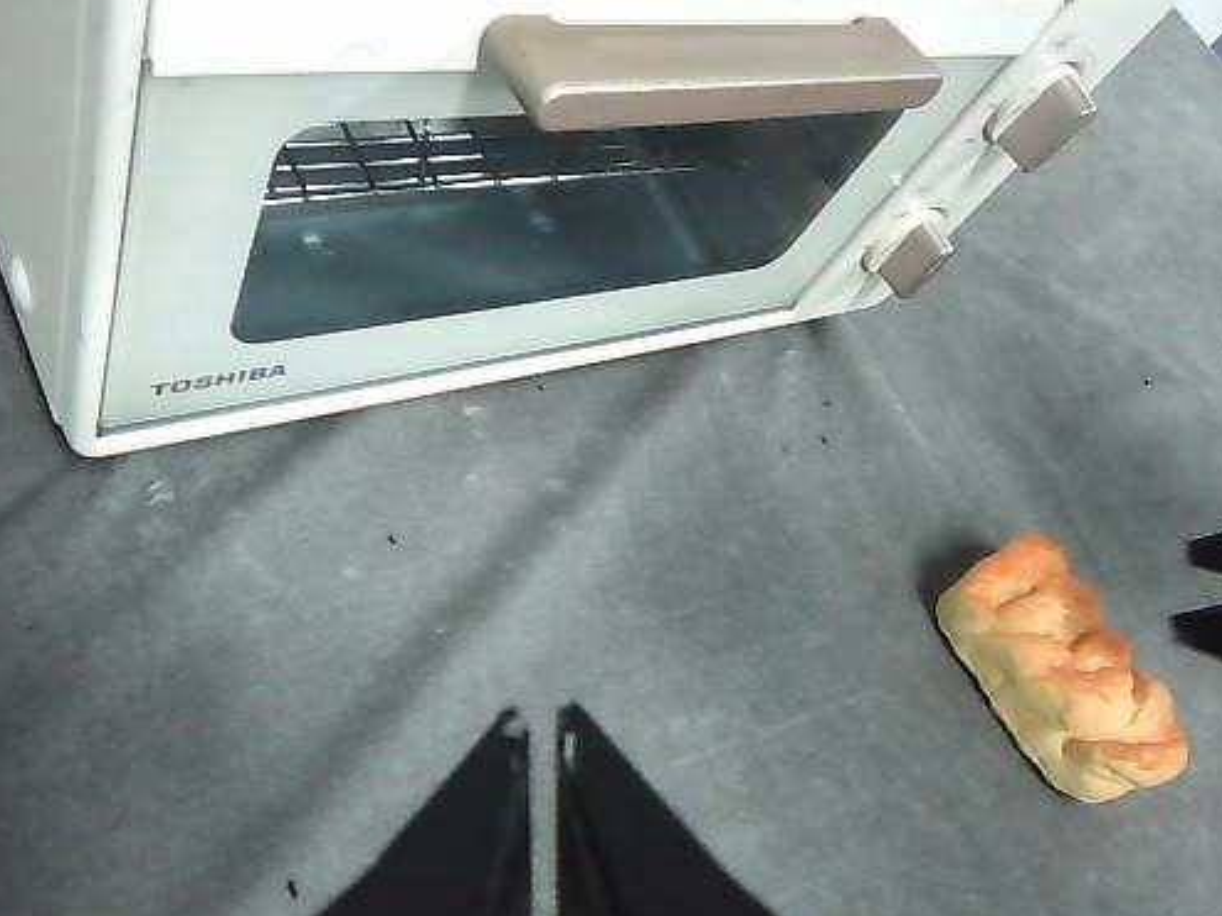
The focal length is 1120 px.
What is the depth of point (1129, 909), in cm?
43.8
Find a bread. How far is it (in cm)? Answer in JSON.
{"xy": [1094, 719], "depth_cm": 42.3}
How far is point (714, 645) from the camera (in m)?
0.426
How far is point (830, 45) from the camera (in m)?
0.299
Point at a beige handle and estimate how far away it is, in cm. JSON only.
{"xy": [578, 75], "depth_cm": 24.8}
